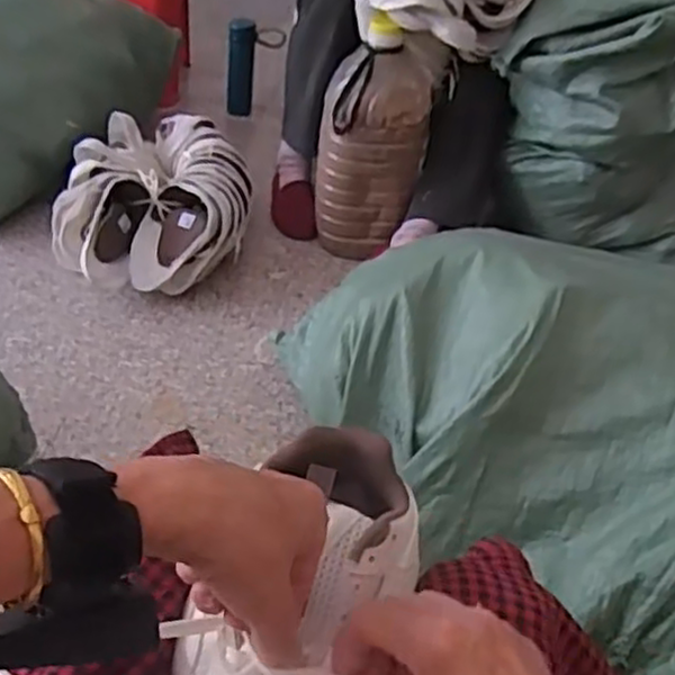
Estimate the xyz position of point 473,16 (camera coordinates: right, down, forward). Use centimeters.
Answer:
(20.9, -50.9, 143.6)

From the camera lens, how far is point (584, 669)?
450mm

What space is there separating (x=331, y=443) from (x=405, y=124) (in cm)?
105.4

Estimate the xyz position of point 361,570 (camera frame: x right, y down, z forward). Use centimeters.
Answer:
(1.2, 12.2, 39.8)

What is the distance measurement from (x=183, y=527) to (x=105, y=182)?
121.9 cm

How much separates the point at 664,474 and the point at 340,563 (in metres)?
0.559

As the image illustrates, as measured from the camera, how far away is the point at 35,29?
1.477 metres

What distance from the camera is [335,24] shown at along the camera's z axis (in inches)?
59.08

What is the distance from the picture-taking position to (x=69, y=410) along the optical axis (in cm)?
116.1

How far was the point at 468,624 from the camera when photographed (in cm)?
33.0

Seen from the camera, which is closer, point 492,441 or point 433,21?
point 492,441

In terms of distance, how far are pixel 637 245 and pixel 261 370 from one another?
748 millimetres

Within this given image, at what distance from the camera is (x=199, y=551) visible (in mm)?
302

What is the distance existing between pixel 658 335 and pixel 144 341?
2.571 feet

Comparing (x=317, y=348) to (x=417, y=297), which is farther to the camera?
(x=317, y=348)

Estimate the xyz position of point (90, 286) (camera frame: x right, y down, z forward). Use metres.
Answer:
(-0.446, -0.086, 1.399)

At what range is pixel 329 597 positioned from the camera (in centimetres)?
39.7

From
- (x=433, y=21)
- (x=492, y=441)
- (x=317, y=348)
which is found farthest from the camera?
(x=433, y=21)

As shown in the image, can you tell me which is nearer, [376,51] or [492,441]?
[492,441]

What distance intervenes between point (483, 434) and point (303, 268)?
2.405ft

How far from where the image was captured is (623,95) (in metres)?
1.390

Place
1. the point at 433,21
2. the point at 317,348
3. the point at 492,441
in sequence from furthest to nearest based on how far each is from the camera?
the point at 433,21
the point at 317,348
the point at 492,441

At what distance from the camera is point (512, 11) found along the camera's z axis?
1.448 meters
